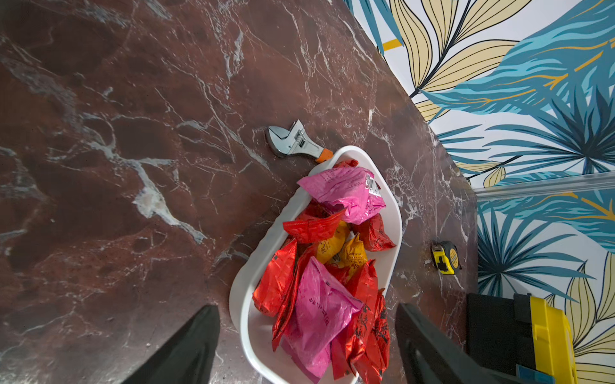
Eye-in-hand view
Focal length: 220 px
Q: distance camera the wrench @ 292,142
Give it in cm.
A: roughly 27.5 cm
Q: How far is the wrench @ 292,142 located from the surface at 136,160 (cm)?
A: roughly 16.1 cm
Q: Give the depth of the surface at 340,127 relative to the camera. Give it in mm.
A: roughly 361 mm
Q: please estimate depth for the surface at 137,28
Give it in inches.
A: roughly 7.8 in
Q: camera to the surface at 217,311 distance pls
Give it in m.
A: roughly 0.095 m
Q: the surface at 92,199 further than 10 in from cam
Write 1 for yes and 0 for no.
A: 0
